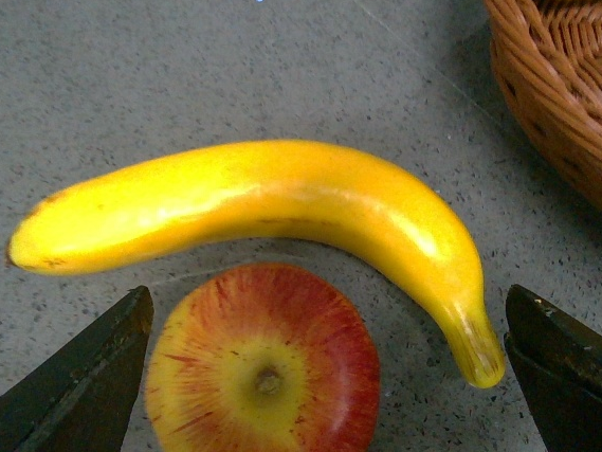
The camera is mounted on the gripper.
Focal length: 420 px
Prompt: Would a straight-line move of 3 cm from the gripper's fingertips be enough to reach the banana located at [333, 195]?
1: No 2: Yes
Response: 1

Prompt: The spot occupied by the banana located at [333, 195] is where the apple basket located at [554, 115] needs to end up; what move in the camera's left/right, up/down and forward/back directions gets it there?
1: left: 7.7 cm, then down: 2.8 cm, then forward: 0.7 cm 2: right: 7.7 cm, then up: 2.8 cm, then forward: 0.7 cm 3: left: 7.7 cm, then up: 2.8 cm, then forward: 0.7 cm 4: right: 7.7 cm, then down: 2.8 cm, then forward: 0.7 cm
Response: 1

